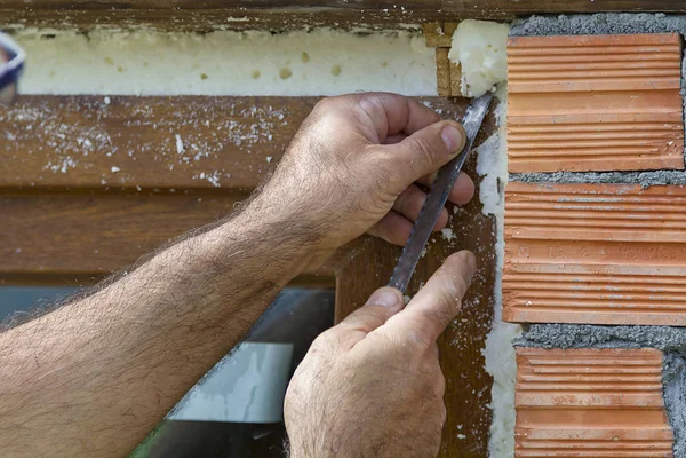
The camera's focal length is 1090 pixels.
Can I get the width of the red clay brick near [595, 103]? about 4.6 inches
Work out how far the red clay brick near [595, 103] is from the camera's viewpoint. about 29.5 inches
